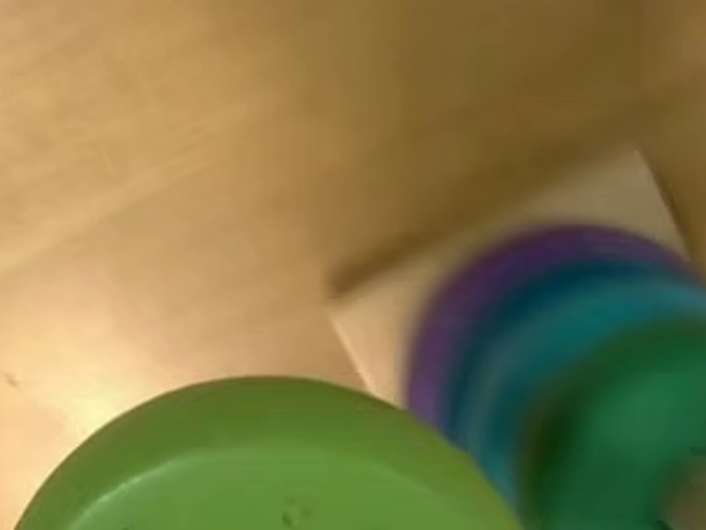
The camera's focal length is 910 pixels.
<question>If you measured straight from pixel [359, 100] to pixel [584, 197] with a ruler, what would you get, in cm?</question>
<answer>6.0 cm</answer>
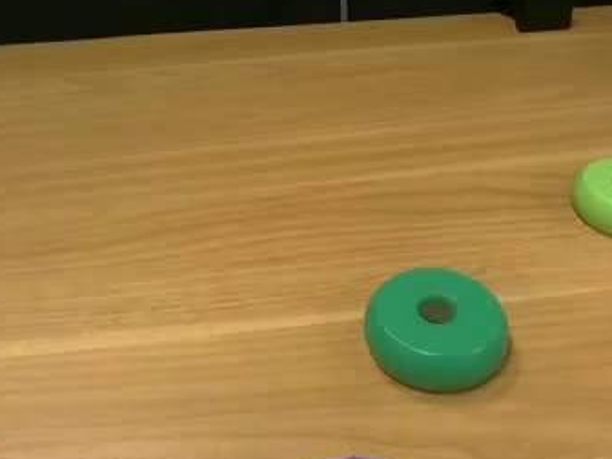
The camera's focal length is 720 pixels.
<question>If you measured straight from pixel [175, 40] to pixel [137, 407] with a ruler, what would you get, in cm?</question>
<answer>37.5 cm</answer>
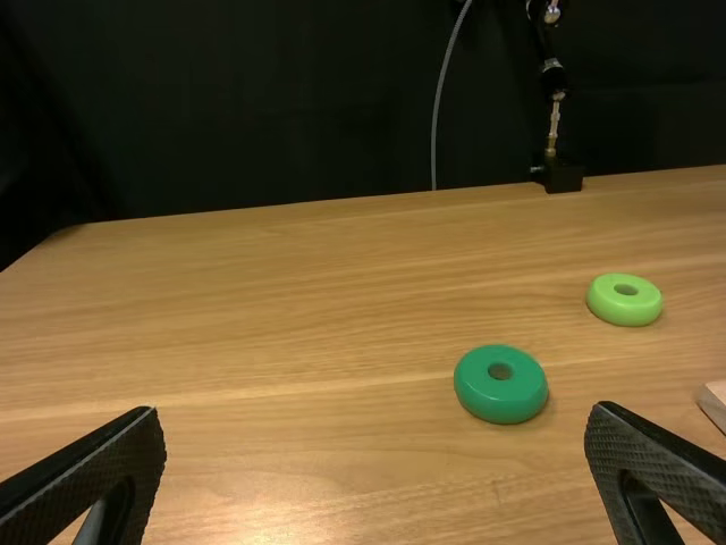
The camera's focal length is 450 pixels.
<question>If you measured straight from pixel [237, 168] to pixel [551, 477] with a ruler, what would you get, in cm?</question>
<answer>59.3 cm</answer>
